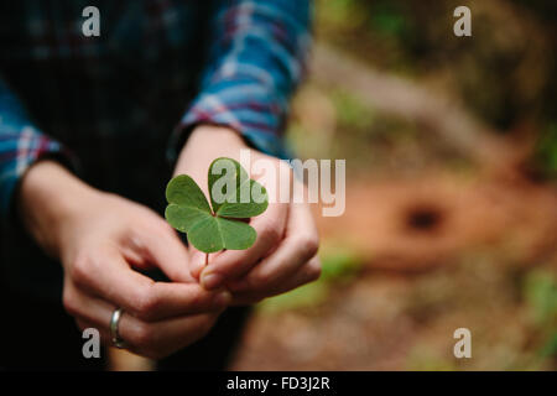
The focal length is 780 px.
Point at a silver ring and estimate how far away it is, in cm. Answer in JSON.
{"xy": [115, 327], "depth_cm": 39.2}
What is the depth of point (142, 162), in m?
0.537
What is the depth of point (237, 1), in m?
0.499
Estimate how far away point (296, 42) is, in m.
0.518
